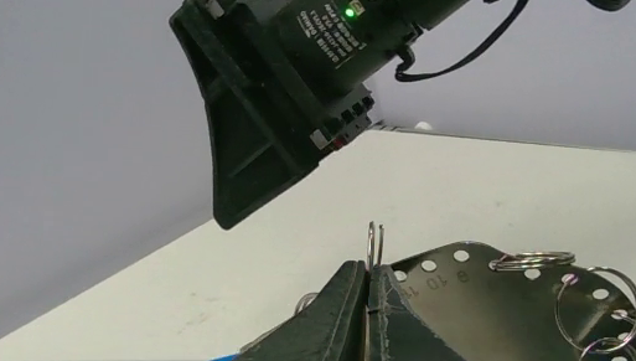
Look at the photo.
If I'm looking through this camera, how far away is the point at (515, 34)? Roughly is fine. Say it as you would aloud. seventy-nine centimetres
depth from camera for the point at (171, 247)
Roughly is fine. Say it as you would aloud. seventy-six centimetres
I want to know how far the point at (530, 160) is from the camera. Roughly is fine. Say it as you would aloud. seventy-two centimetres
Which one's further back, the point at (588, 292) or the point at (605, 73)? the point at (605, 73)
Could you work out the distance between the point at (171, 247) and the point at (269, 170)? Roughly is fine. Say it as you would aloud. fifty-one centimetres
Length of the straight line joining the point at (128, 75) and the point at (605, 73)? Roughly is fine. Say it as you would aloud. sixty-five centimetres
